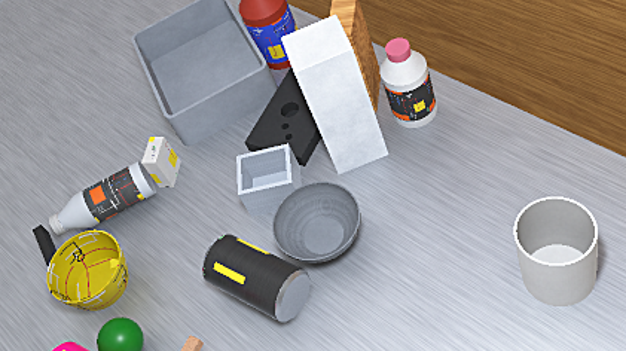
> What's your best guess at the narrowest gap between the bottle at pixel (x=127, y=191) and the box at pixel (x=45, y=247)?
1.5 centimetres
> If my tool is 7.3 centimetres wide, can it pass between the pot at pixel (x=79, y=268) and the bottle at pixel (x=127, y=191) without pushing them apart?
nope
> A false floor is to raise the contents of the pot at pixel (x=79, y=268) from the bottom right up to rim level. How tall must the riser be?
5.1 centimetres
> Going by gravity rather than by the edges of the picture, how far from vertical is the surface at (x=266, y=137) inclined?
90°
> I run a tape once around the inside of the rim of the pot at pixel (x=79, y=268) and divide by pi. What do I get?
10.1 centimetres
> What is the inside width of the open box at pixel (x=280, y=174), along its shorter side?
5.2 centimetres
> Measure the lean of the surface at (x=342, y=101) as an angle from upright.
0°
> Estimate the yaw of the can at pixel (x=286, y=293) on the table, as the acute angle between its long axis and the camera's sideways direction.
33°
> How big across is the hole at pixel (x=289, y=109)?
2.7 centimetres
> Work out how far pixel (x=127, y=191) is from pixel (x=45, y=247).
14.0 centimetres
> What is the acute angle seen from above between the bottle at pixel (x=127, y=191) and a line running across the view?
24°
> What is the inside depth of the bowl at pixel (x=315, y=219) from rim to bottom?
4.0 centimetres
